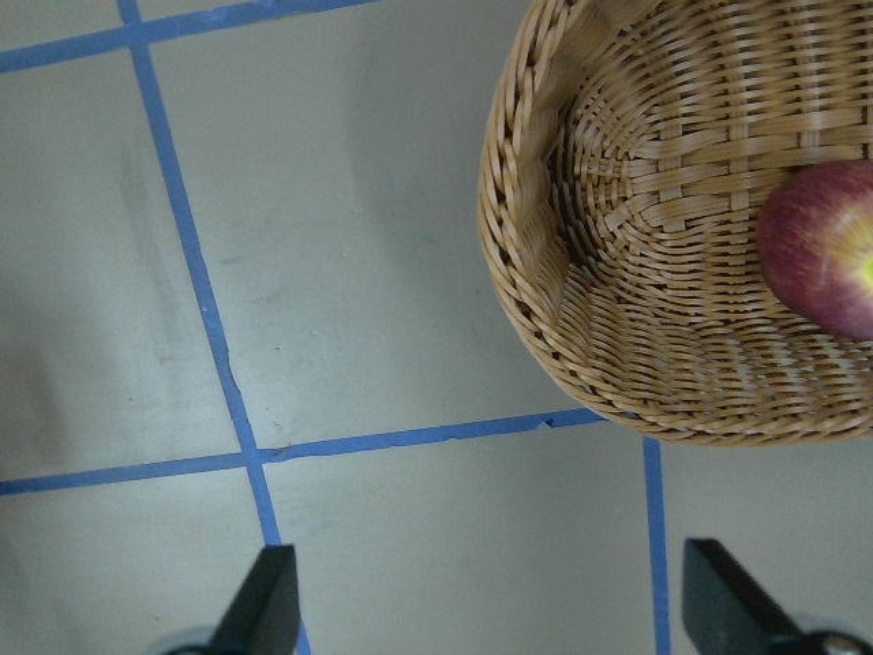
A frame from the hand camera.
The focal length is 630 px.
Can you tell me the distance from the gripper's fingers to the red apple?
21.4 centimeters
